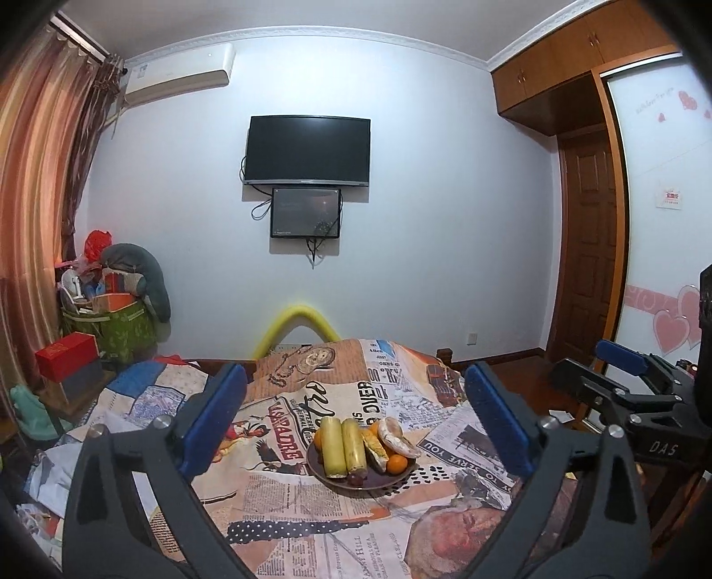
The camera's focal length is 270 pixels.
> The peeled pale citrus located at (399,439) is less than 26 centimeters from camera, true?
No.
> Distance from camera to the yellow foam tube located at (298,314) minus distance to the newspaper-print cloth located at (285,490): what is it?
130 centimeters.
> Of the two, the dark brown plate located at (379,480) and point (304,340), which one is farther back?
Point (304,340).
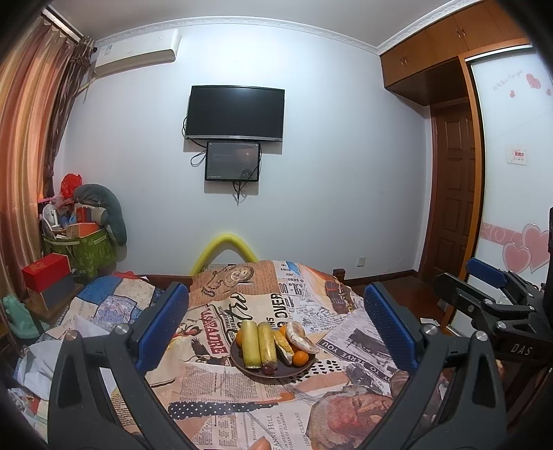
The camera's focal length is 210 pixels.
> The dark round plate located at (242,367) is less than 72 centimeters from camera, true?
Yes.
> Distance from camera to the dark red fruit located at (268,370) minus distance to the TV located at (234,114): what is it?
-105 centimeters.
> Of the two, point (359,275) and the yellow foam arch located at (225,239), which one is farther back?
Point (359,275).
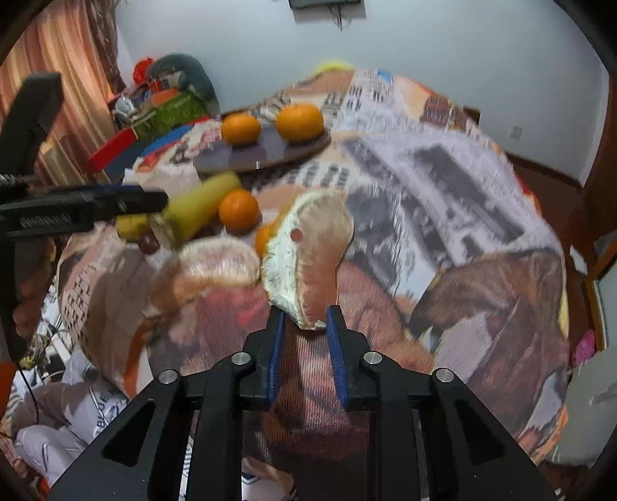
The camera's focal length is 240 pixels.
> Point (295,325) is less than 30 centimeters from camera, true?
Yes.
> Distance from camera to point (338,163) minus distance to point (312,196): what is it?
10 centimeters.
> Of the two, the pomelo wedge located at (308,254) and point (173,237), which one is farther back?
Point (173,237).
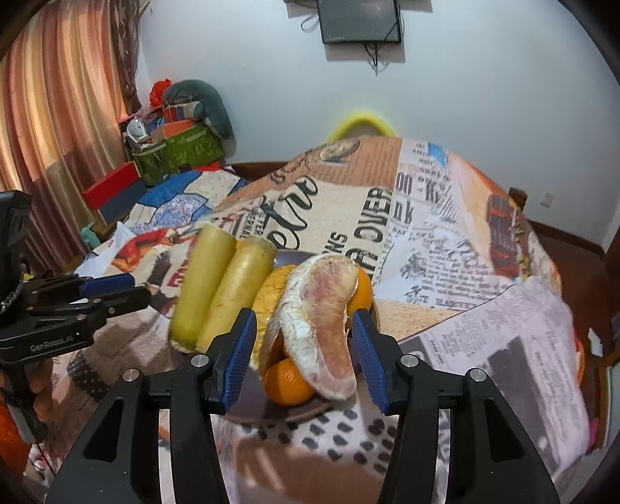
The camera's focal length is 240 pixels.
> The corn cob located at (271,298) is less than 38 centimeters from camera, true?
Yes.
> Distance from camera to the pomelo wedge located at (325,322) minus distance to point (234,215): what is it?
-26 centimeters.
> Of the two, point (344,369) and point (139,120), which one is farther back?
Point (139,120).
